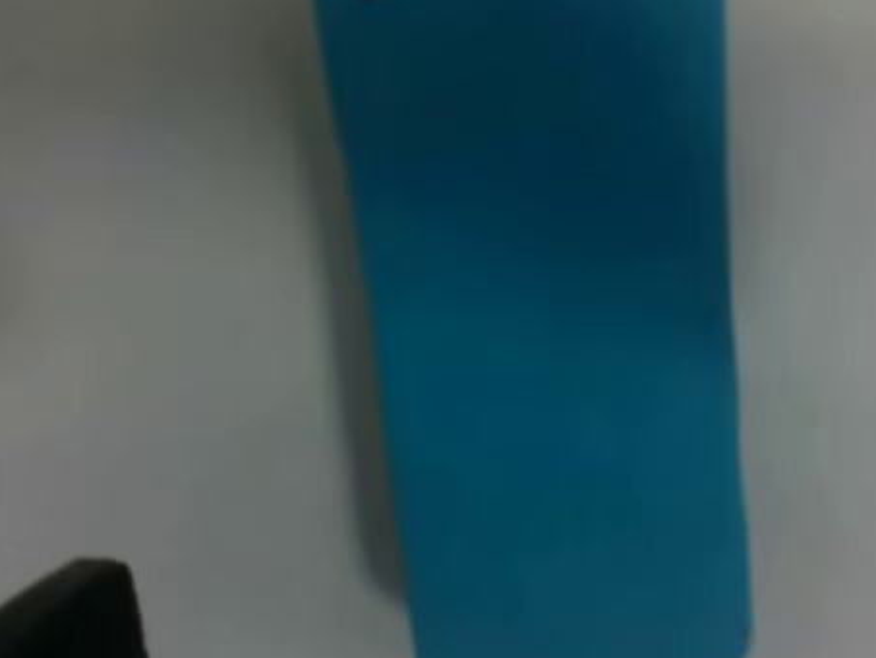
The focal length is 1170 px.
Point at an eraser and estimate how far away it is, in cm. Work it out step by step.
Position in the image: (540, 308)
Opposite edges: (370, 309), (731, 293)
Span in pixels = √((731 − 370)² + (309 − 293)²) = 361 px
Real span ≈ 4.8 cm
Distance from the camera = focal length × real span ÷ span in pixels = 1170 × 4.8 ÷ 361 = 15.6 cm
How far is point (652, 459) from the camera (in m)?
0.161
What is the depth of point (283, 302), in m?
0.160
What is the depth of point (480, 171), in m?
0.148
